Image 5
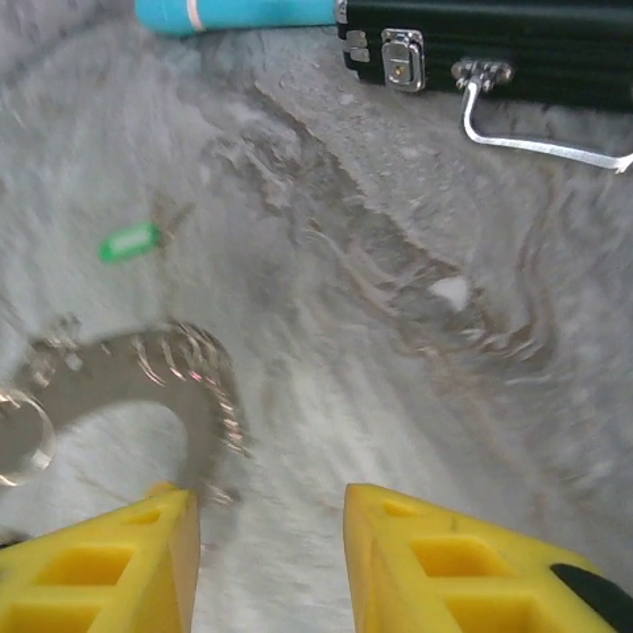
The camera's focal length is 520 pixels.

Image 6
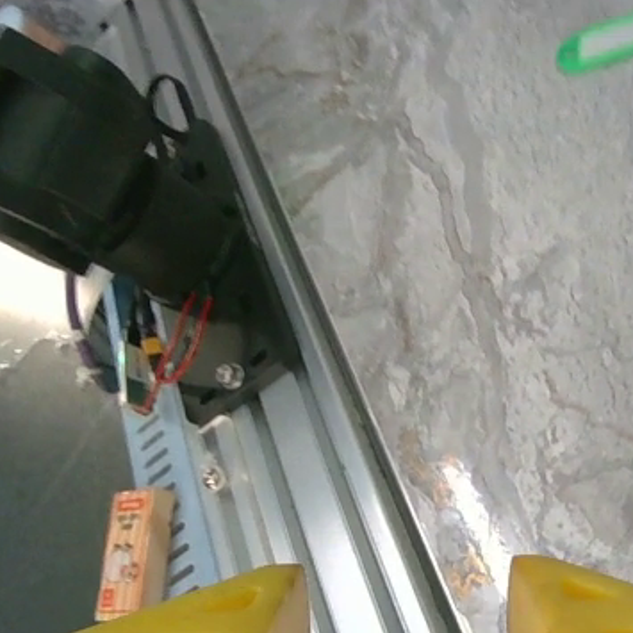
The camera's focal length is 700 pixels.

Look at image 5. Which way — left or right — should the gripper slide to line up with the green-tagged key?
Left.
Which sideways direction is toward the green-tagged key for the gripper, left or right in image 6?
Right.
